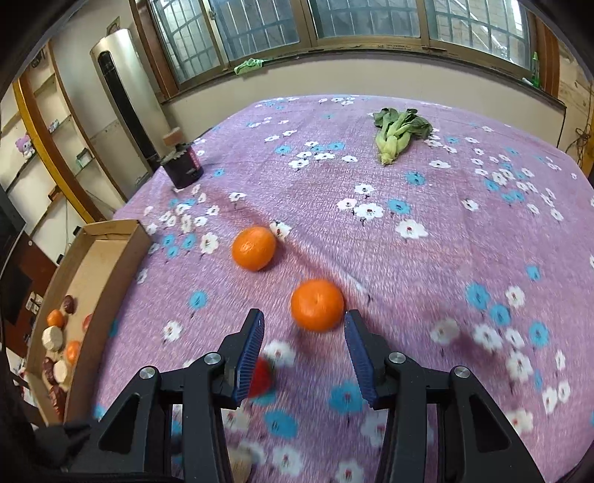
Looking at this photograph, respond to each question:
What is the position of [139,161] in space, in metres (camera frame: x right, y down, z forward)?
(-1.534, -0.886, 1.608)

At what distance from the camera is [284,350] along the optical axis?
0.143m

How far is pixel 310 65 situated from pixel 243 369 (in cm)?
132.5

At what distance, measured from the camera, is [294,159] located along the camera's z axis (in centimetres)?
29.2

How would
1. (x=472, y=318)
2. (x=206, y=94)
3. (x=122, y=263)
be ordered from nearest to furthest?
(x=472, y=318) < (x=122, y=263) < (x=206, y=94)

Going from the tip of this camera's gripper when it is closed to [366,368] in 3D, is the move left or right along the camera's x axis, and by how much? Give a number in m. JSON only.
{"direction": "right", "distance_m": 0.022}

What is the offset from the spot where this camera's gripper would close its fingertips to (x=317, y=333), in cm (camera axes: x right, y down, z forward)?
(0.8, 1.5, 1.7)

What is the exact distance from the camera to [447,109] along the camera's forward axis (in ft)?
1.113

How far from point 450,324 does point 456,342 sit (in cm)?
1.3

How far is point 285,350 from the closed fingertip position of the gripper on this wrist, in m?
0.033

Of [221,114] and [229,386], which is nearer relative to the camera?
[229,386]

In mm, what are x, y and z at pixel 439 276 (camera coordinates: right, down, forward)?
(100, 15, 146)

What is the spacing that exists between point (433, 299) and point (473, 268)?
0.047 metres

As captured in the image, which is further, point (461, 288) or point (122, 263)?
point (122, 263)

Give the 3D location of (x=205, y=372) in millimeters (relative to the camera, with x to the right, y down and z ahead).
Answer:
(-34, 40, 67)

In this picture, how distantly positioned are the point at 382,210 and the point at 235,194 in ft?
0.502

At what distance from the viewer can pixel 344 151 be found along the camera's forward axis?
28.1 centimetres

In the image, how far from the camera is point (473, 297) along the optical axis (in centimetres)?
12.6

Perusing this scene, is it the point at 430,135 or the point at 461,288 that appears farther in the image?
the point at 430,135

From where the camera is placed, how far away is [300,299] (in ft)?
0.456

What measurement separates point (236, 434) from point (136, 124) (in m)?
1.975

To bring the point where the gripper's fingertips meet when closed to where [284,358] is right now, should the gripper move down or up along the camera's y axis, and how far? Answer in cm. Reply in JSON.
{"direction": "down", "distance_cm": 3.1}

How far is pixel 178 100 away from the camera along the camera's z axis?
4.443 feet

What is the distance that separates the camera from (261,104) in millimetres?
525

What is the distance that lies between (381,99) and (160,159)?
5.836 ft

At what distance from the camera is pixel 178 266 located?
8.40 inches

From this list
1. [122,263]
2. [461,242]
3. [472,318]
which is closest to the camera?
[472,318]
